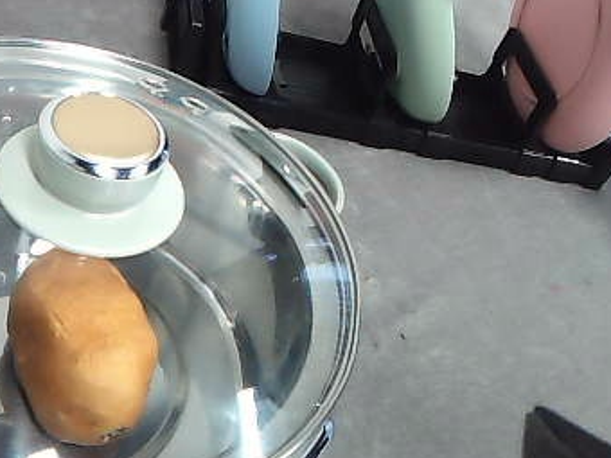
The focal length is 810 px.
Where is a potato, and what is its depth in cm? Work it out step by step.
Position in the image: (83, 342)
Edges: (43, 256), (121, 434)
Size in the image = √((121 − 43)² + (434 − 256)²) = 194 px
True size ≈ 8.5 cm
Distance = focal length × true size ÷ size in the image = 810 × 8.5 ÷ 194 = 35.5 cm
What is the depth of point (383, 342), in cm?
53.7
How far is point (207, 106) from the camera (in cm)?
40.3
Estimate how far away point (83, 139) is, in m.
0.283
